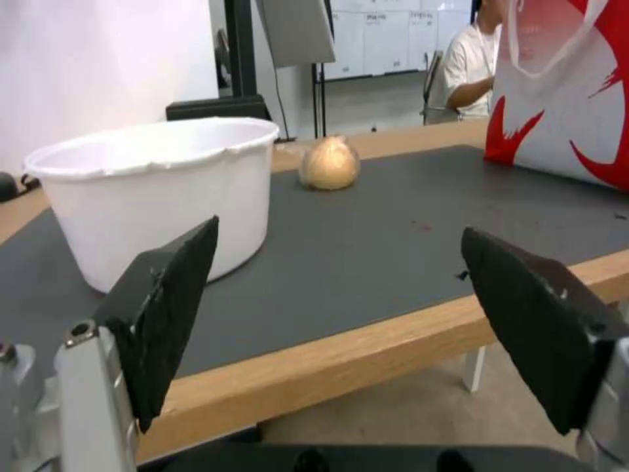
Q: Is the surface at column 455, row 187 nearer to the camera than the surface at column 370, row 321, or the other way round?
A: surface at column 370, row 321
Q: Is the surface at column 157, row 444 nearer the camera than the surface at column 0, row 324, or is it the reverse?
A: surface at column 157, row 444
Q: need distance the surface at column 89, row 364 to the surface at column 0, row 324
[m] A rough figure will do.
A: 0.28
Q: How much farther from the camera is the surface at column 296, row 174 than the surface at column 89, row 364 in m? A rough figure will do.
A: 0.49
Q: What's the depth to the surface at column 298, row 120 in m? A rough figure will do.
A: 3.00
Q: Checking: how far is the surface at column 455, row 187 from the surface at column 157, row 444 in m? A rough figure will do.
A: 0.43
